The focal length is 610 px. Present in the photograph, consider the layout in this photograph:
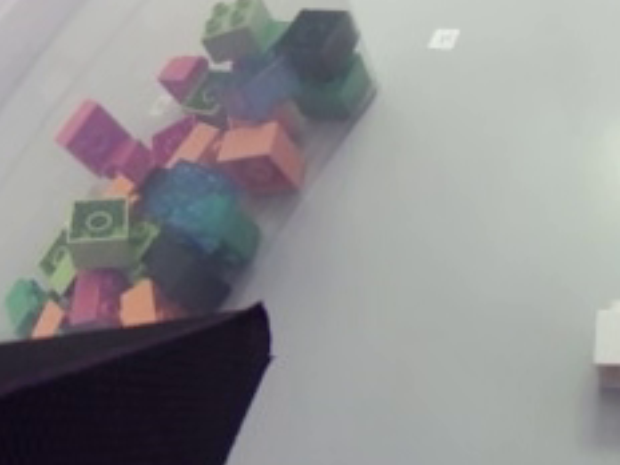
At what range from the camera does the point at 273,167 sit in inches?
11.10

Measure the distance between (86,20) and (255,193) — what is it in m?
0.123

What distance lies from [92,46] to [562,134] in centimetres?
20.0

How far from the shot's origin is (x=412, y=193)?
0.276m

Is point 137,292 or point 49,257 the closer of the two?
point 49,257

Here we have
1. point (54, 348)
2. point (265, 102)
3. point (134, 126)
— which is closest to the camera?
point (54, 348)

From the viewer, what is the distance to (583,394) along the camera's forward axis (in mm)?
197

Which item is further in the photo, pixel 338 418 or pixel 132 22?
pixel 338 418

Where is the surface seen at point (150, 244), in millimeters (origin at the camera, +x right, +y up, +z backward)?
(-64, -6, -238)

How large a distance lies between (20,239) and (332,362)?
13.5 centimetres

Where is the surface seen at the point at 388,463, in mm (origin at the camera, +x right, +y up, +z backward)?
(26, -89, -220)

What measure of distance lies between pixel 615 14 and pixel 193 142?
222mm

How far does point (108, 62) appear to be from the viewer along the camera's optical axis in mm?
192

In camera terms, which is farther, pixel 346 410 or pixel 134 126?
pixel 346 410

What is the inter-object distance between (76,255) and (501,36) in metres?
0.237

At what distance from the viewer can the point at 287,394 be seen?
0.840ft

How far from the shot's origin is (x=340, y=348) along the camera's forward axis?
0.254 meters

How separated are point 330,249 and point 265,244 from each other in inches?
1.35

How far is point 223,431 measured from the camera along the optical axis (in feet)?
0.305

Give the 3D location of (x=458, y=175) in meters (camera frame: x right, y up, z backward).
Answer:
(0.067, 0.026, -0.270)

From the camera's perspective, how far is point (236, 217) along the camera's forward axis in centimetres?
27.4

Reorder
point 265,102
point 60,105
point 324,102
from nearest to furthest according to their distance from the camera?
point 60,105 < point 265,102 < point 324,102

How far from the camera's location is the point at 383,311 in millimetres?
254
